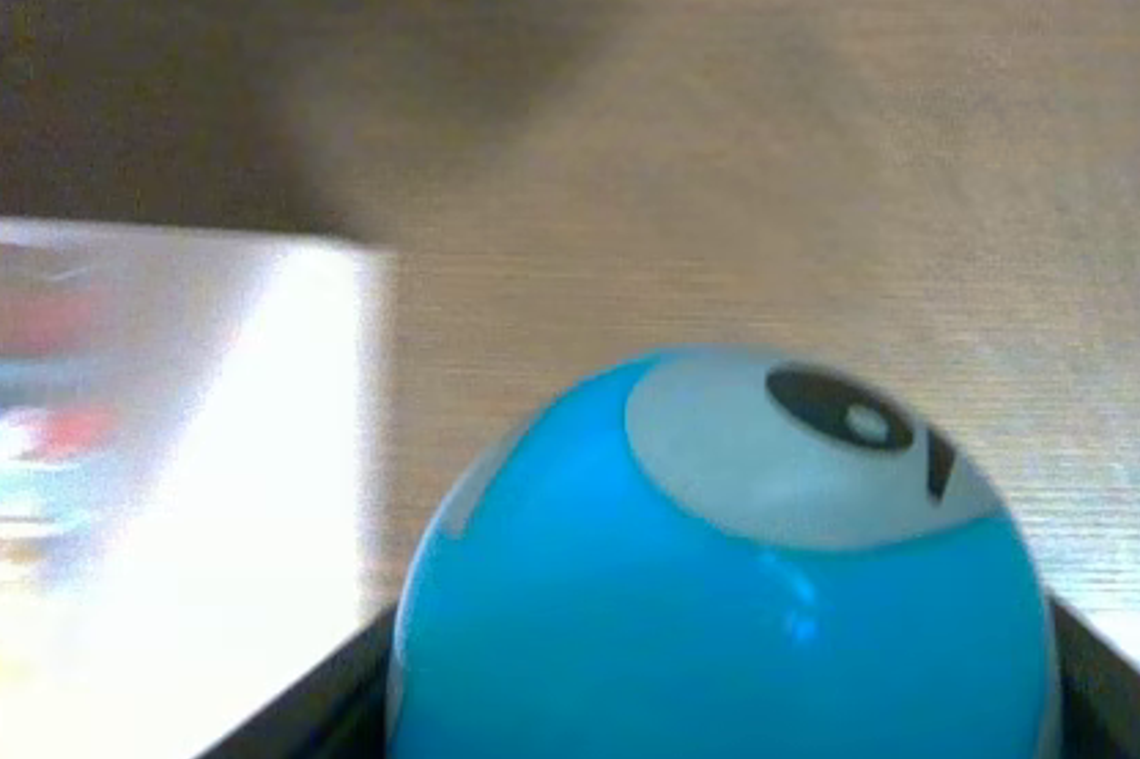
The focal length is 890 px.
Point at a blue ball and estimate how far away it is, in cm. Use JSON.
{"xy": [768, 675], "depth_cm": 6.3}
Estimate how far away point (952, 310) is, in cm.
21.8
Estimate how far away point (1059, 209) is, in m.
0.216
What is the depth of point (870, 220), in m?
0.218
